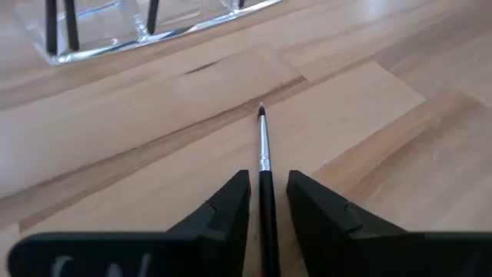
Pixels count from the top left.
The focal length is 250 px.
Aligning the claw with the slim dark makeup brush @ (x=270, y=265) in the end effector's frame takes 0.2 cm to the left and 1.9 cm down.
In the tool frame, the silver ferrule @ (x=264, y=154) is offset from the fingertips by 0.3 cm to the left, 1.0 cm up and 1.0 cm forward.
